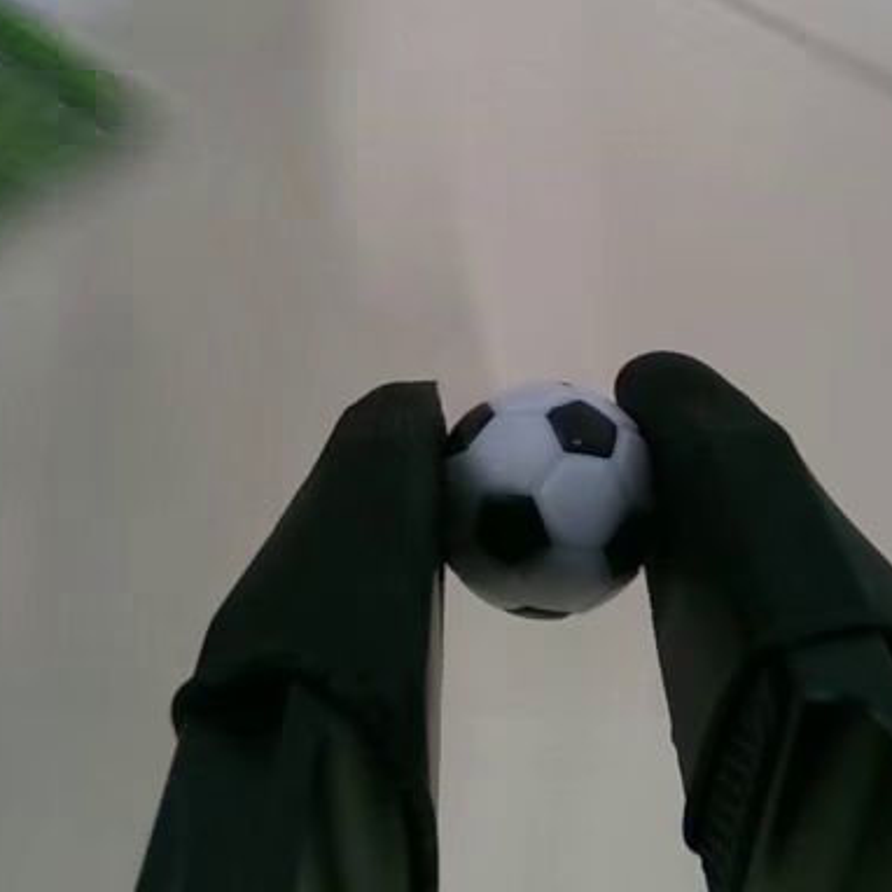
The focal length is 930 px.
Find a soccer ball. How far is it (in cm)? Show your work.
Position in the image: (547, 498)
Endpoints: (546, 384), (553, 617)
Apparent size = sqrt((553 - 546)^2 + (617 - 384)^2) = 233 px
Real size ≈ 2.1 cm
Depth = focal length * real size / apparent size = 930 * 2.1 / 233 = 8.4 cm
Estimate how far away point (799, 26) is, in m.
0.272
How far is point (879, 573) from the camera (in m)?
0.065
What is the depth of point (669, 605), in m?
0.078
